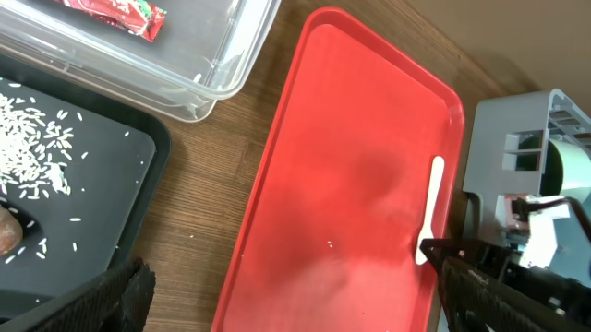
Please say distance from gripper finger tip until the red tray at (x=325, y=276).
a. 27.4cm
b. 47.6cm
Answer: a. 27.4cm
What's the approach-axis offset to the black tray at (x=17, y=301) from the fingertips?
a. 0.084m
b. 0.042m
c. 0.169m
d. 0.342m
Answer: a. 0.084m
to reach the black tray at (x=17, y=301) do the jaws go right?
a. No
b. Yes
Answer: a. No
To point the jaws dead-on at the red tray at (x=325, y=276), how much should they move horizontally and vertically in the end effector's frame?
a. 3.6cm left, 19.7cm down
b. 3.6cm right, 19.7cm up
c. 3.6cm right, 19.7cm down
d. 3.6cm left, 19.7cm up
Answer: c. 3.6cm right, 19.7cm down
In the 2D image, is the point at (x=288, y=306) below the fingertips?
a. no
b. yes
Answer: b. yes
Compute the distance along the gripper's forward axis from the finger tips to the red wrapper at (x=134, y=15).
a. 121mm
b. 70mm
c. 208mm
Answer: c. 208mm
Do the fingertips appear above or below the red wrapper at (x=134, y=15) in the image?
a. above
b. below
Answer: b. below
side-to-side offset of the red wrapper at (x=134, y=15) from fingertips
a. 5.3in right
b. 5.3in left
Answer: b. 5.3in left
